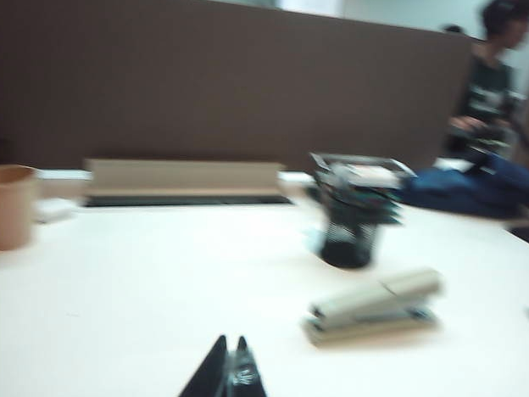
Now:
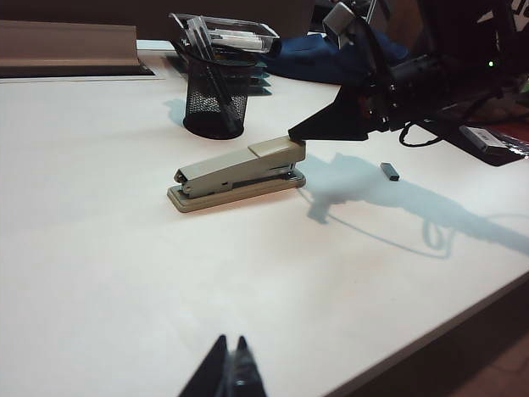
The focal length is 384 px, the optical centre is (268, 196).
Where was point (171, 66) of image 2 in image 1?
[308, 196]
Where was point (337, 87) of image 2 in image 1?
[471, 219]
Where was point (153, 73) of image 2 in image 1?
[292, 202]
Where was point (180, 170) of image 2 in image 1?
[315, 304]
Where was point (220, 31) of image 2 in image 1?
[356, 169]
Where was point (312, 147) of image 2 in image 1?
[446, 285]
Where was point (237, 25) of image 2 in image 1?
[372, 163]
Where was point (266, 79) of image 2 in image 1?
[399, 211]
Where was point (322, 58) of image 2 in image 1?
[456, 189]
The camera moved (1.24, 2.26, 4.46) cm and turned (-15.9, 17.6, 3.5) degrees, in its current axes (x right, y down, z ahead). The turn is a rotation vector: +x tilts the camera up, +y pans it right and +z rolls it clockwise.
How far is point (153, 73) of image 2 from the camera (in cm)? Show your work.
Same point in image 1: (292, 202)
Lens distortion: small
Corrected for the turn = (292, 202) rotated by (15.9, -17.6, -3.5) degrees = (167, 93)
Shift in y = 93 - 73 = 20 px
Pixels from centre = 93 - 196 = -103 px
Depth = (focal length * move down - pixels from centre * move ahead) / shift = (384 * 2.26 - (-103) * 4.46) / 20 = (867.84 - (-459.38)) / 20 = 1327.22 / 20 = 66.4 cm
